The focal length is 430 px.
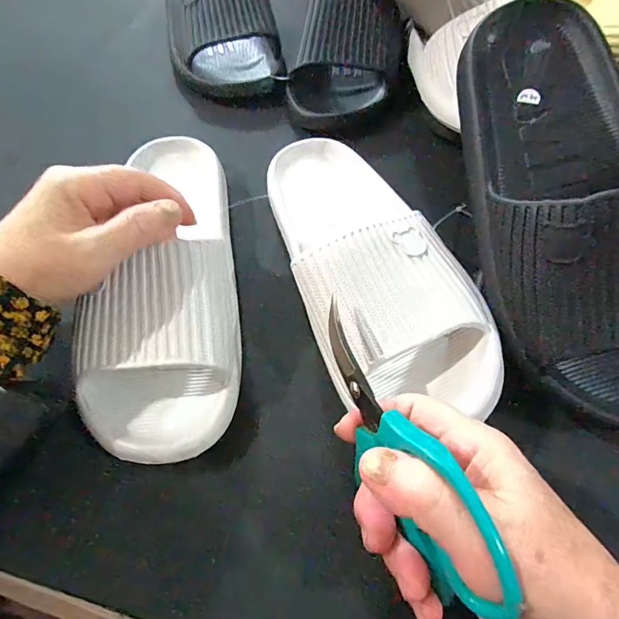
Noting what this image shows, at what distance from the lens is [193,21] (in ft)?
1.416

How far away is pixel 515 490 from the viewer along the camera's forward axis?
0.169m

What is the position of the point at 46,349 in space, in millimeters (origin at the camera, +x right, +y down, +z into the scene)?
(-153, 23, 248)

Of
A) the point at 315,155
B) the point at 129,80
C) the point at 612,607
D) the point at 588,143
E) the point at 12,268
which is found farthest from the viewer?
the point at 129,80

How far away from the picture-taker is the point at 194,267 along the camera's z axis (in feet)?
0.822

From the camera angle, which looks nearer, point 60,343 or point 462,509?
point 462,509

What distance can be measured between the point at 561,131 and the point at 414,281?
132mm

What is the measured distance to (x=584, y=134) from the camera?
0.259 metres

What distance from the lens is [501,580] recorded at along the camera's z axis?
0.151 meters

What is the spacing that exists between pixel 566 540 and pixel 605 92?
9.91 inches

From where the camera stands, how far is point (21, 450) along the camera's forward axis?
250mm

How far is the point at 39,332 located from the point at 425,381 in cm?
22.0

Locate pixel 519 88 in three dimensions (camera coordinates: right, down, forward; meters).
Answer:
(0.135, -0.142, 0.274)

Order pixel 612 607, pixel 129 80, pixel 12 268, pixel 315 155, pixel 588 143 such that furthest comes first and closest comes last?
pixel 129 80, pixel 315 155, pixel 588 143, pixel 12 268, pixel 612 607

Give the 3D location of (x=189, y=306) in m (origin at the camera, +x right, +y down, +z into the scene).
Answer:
(-0.070, -0.002, 0.249)

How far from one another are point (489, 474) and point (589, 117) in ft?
0.734

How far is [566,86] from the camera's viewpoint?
26.6 cm

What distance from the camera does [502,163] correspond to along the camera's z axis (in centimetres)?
26.7

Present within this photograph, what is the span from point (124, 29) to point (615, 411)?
41.98 inches

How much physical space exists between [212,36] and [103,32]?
2.018 feet

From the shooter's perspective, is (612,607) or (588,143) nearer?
(612,607)

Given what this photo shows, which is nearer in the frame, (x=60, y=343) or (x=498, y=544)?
(x=498, y=544)

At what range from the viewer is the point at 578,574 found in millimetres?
153
